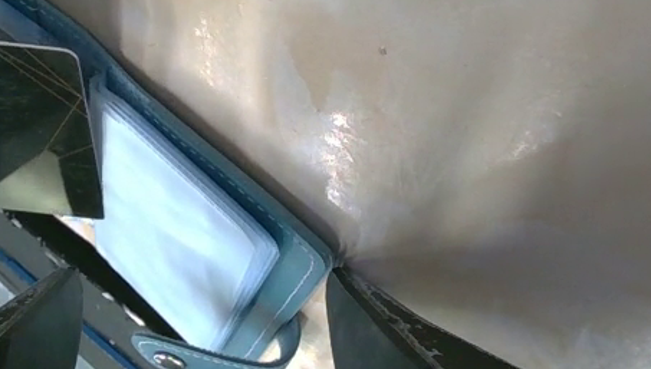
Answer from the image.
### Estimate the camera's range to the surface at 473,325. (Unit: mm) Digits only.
133

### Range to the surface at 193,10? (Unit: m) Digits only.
0.125

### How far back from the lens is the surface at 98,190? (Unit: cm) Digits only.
17.4

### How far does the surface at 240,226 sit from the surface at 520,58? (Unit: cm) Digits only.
7.4

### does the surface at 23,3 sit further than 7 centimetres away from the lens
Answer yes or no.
yes

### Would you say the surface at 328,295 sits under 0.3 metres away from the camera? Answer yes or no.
yes

